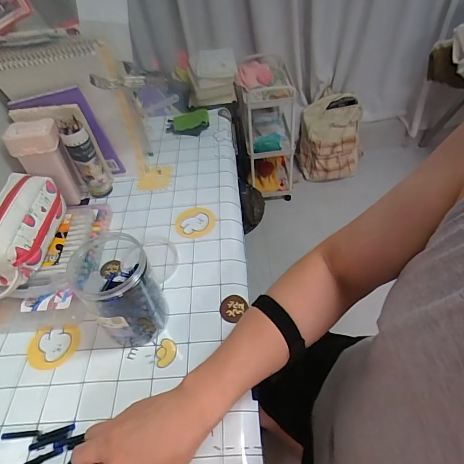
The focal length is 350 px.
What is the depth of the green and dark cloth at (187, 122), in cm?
88.1
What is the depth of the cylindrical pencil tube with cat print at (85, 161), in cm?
69.6
